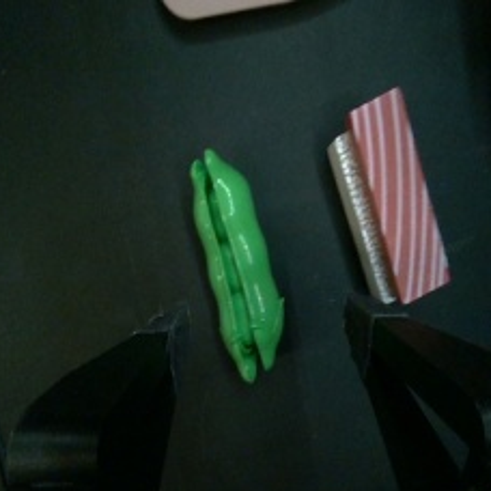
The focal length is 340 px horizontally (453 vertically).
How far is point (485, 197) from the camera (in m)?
0.208
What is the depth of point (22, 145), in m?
0.205
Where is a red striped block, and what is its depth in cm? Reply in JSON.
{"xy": [380, 130], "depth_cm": 16.8}
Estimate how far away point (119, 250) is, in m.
0.207
